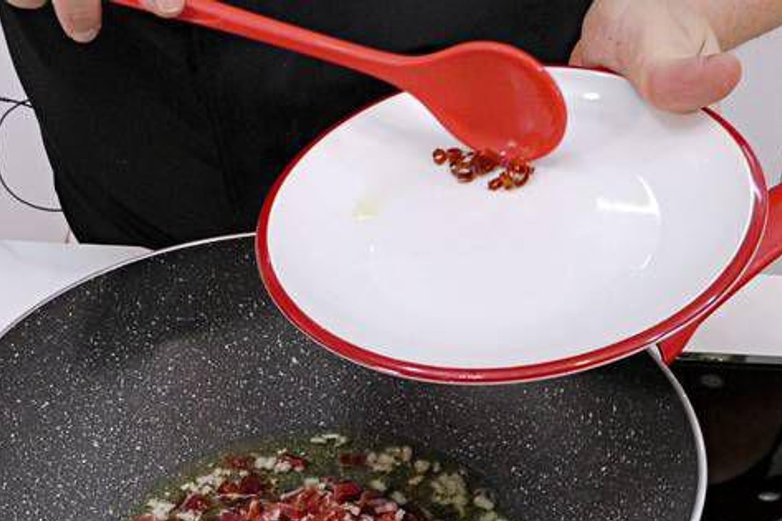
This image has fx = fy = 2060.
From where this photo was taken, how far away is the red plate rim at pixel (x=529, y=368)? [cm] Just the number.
80.2

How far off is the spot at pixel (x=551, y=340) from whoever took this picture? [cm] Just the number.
83.2

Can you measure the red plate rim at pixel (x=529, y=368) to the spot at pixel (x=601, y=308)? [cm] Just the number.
5.9

